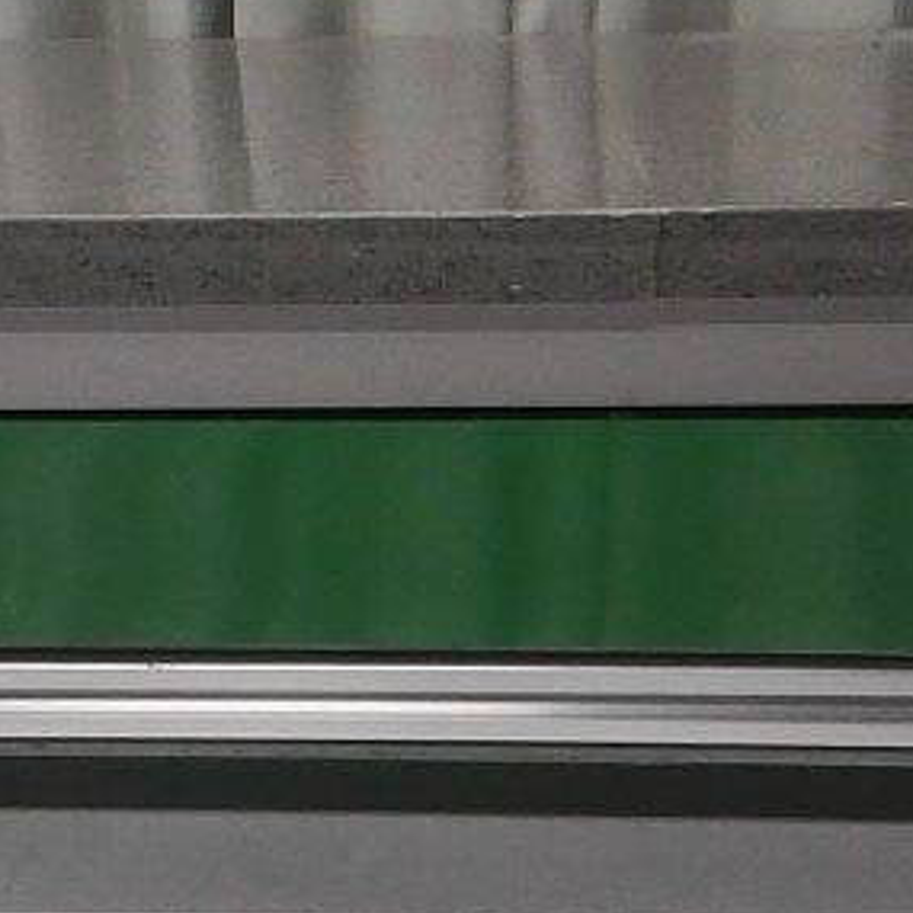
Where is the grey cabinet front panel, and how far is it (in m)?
(732, 357), 0.679 m
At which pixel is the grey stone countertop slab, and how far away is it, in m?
(30, 168), 1.290 m
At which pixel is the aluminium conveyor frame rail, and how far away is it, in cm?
(648, 706), 36.0 cm
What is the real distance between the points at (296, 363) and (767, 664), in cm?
38.0
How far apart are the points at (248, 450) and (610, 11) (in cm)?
85.9
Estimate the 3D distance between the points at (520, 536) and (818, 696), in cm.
9.2
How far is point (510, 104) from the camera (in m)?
1.26
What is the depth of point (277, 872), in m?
0.40
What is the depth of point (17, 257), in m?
0.66
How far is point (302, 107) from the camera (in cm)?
127.2
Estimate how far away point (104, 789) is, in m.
0.43
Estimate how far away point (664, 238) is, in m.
0.64
